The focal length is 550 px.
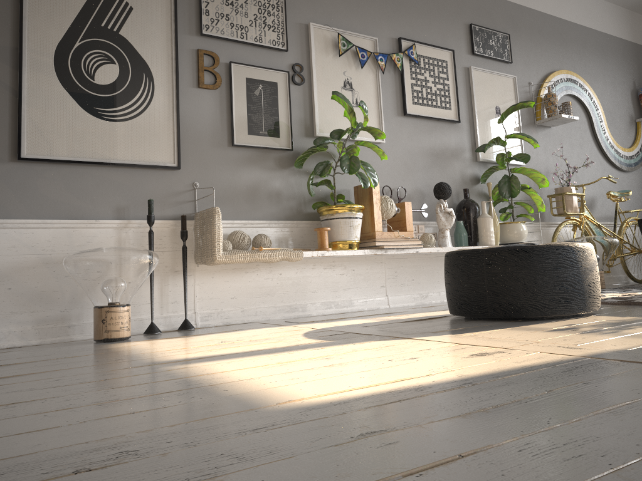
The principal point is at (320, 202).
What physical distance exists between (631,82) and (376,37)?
3.54 m

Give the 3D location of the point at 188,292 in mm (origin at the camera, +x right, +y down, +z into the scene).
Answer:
(-737, 502, 3083)

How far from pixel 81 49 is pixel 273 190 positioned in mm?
1321

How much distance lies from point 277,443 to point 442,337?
1293mm

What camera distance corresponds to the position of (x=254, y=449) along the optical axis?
0.85 metres

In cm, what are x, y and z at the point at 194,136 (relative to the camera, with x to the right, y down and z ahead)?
(-74, -38, 323)

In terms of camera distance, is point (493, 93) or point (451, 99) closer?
point (451, 99)

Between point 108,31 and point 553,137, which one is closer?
point 108,31

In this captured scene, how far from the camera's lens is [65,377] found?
1628mm

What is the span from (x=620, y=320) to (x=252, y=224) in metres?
1.99

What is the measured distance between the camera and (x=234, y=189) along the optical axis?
332 centimetres

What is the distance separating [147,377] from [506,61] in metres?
4.28

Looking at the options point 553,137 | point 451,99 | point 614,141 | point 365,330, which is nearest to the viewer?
point 365,330

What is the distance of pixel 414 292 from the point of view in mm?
3971

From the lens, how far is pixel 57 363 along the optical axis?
1.94 metres

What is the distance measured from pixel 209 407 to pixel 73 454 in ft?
1.02

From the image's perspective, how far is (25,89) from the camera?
276 cm

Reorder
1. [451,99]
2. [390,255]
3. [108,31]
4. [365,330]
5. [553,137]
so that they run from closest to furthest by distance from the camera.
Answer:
[365,330] < [108,31] < [390,255] < [451,99] < [553,137]

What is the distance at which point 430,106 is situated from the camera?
14.1ft

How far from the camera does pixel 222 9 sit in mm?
3419

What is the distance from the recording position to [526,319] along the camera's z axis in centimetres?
252

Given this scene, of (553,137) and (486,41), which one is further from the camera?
(553,137)

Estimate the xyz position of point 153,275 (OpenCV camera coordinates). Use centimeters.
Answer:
(-90, 39, 299)
